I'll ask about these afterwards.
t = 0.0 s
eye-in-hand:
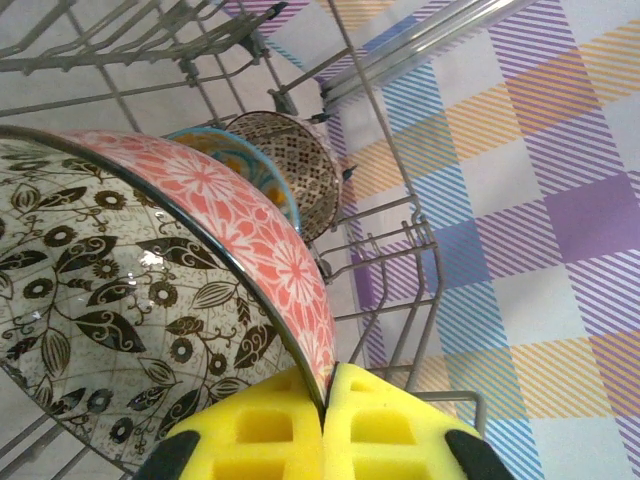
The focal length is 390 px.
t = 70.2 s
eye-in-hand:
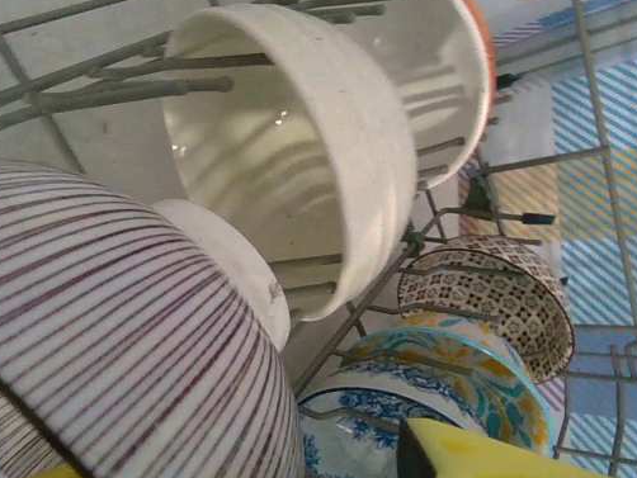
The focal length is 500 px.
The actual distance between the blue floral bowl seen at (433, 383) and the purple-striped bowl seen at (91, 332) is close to 231 millimeters.
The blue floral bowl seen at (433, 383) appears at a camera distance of 257 millimeters.
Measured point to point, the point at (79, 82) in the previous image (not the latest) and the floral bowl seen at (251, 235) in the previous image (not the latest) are 312 millimeters apart.
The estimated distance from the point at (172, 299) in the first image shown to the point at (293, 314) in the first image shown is 90 millimeters.
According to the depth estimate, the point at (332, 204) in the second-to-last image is 303 millimeters from the camera.
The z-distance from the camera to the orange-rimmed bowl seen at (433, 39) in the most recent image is 256 millimeters.
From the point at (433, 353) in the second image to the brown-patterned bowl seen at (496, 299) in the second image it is 77 millimeters.
